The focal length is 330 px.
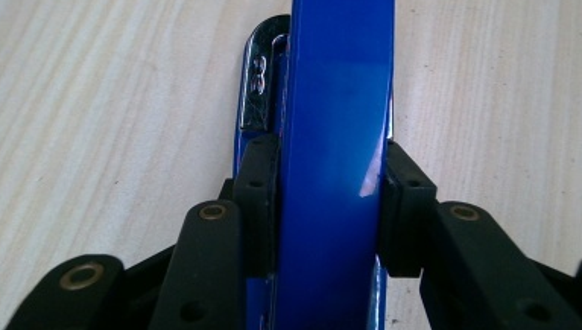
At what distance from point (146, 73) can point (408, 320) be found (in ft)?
0.443

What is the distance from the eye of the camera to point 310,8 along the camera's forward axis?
0.072 m

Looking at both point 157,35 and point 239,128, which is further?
point 157,35

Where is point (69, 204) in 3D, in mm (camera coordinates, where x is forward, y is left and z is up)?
(120, 80, -14)

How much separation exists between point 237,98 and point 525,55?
127 mm

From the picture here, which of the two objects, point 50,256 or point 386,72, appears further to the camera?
point 50,256

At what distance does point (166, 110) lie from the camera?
12.9cm

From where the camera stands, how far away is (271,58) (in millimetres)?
105

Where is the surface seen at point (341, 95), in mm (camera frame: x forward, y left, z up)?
(73, -11, 15)

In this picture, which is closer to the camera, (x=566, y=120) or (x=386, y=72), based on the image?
(x=386, y=72)

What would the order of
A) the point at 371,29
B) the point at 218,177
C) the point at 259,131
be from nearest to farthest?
the point at 371,29, the point at 259,131, the point at 218,177

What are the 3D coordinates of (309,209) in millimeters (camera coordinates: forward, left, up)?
(74, -4, -10)

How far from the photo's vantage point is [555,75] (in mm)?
140

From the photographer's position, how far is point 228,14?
14.0 cm

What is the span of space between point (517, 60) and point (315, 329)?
14.2cm

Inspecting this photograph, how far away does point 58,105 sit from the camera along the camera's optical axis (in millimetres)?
128

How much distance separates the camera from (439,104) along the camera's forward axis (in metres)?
0.135

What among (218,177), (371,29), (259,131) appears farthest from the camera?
(218,177)

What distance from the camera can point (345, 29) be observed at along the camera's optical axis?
72mm

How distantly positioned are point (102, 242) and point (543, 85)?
187 millimetres

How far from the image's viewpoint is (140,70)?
133mm

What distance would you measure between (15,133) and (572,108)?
22.4 centimetres

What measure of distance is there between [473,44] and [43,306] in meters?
0.166
